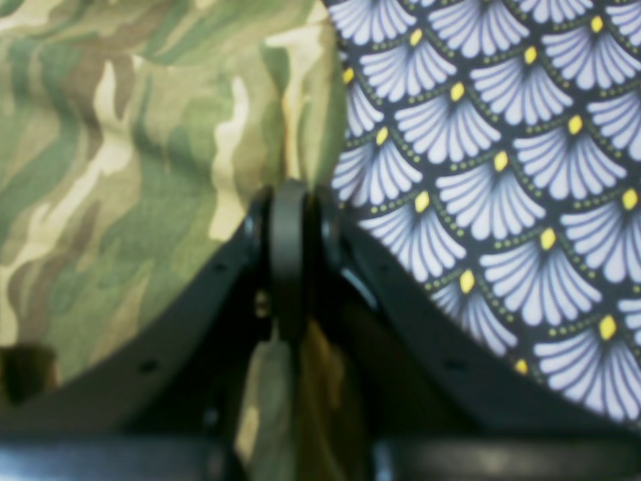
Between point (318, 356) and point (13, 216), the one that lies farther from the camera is point (13, 216).
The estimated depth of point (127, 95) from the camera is 13 cm.
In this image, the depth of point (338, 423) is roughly 9 cm.
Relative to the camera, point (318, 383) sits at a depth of 10 cm.
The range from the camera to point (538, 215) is 11 cm.
